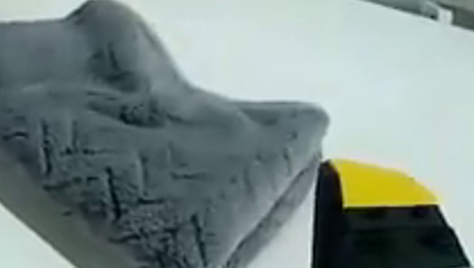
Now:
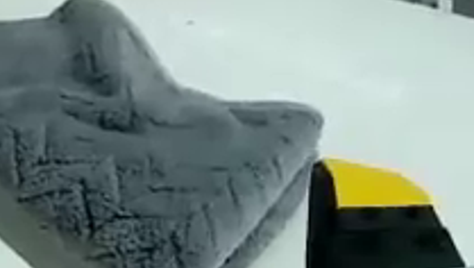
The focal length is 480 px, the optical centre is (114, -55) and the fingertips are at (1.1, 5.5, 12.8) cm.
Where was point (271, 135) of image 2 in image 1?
[280, 131]
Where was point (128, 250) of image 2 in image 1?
[152, 232]
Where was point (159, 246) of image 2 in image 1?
[182, 227]
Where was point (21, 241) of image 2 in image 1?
[45, 226]
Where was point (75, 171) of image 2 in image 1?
[102, 160]
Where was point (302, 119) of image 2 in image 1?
[309, 117]
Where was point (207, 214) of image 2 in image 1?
[224, 201]
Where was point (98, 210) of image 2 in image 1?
[123, 195]
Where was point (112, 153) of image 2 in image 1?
[135, 144]
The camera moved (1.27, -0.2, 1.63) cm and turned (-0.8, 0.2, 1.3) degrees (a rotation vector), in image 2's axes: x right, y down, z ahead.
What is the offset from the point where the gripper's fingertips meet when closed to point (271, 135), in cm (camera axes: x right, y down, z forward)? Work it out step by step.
Match in image 1: (280, 131)
Lens distortion: too large to triangulate
Depth by eye ≈ 24.6 cm
Right of the camera ≈ 8.8 cm
Down from the camera ≈ 10.7 cm
Offset = (right, down, depth) - fingertips = (8.8, 10.7, 24.6) - (1.1, 5.5, 12.8) = (7.7, 5.2, 11.8) cm
Between the fingers? no
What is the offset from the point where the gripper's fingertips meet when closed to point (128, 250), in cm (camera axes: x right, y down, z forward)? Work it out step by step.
Match in image 1: (152, 232)
Lens distortion: too large to triangulate
Depth by eye ≈ 16.4 cm
Right of the camera ≈ 0.6 cm
Down from the camera ≈ 12.2 cm
Offset = (right, down, depth) - fingertips = (0.6, 12.2, 16.4) - (1.1, 5.5, 12.8) = (-0.5, 6.7, 3.6) cm
Between the fingers? no
